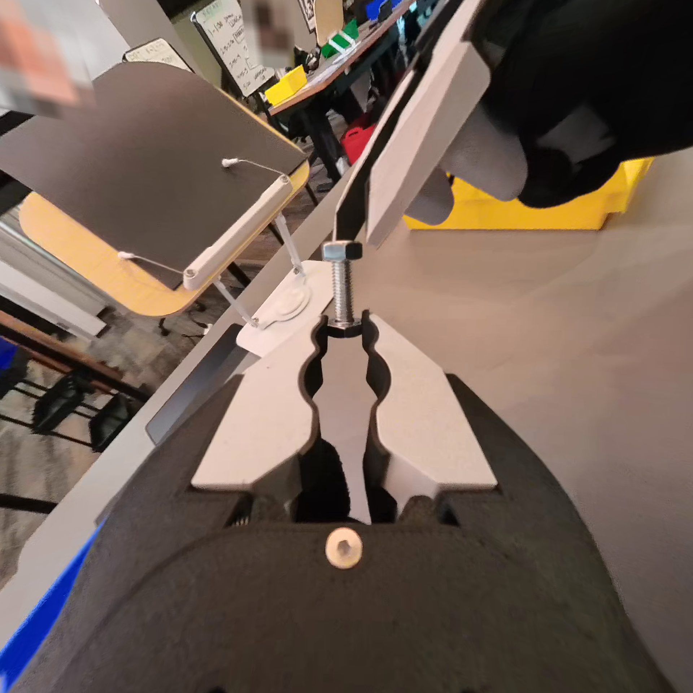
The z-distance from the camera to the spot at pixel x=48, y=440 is 233.3 centimetres.
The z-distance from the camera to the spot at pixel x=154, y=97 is 43.2 centimetres.
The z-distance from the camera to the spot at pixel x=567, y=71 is 10.1 centimetres.
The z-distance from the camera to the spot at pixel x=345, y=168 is 271.5 centimetres.
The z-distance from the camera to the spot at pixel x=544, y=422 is 25.3 centimetres.
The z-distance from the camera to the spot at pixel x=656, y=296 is 27.0 centimetres.
